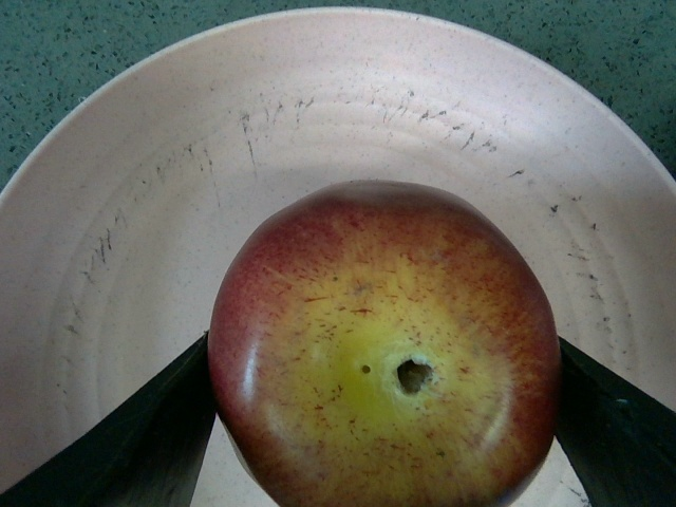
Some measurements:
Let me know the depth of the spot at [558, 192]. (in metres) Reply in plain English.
It's 0.145 meters away.
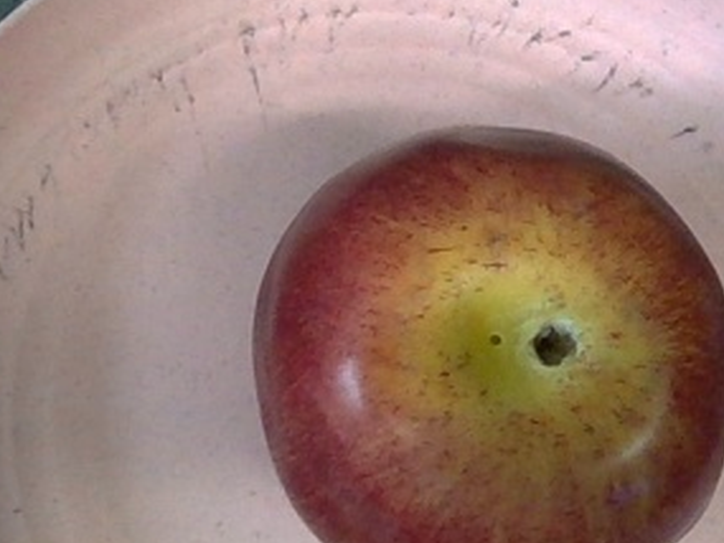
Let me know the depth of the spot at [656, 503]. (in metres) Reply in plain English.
It's 0.143 meters away.
